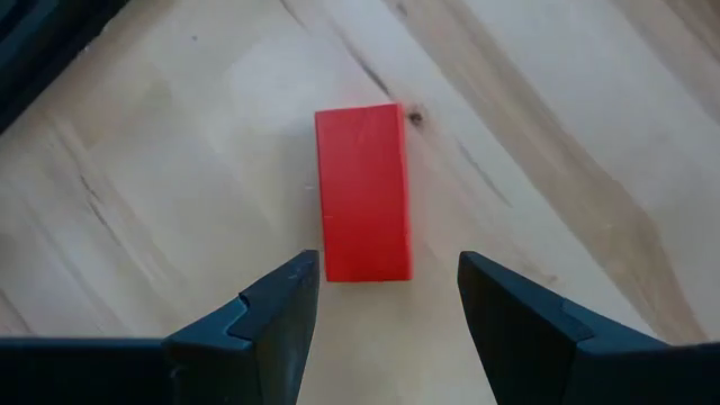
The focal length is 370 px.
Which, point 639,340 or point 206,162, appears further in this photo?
point 206,162

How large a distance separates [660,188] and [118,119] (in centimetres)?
21.2

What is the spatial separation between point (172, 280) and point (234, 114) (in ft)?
0.249

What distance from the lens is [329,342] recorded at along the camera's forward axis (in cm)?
14.6

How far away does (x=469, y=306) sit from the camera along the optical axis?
0.096m

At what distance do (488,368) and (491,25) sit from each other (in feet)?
0.372

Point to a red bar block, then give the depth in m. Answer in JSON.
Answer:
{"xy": [362, 192], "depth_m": 0.125}

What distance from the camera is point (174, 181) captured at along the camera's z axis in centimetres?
15.3

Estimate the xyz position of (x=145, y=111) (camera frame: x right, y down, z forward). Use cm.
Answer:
(-9.2, -4.0, 15.3)

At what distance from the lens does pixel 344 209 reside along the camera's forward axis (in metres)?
0.126

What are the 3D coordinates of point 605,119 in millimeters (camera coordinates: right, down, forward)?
(84, -30, 125)

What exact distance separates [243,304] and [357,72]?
0.099 m

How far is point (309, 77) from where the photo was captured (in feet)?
0.463

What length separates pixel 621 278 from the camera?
0.418ft

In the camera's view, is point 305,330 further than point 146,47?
No

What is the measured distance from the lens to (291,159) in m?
0.144

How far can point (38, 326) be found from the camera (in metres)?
0.168

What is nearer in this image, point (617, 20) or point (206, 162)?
point (617, 20)
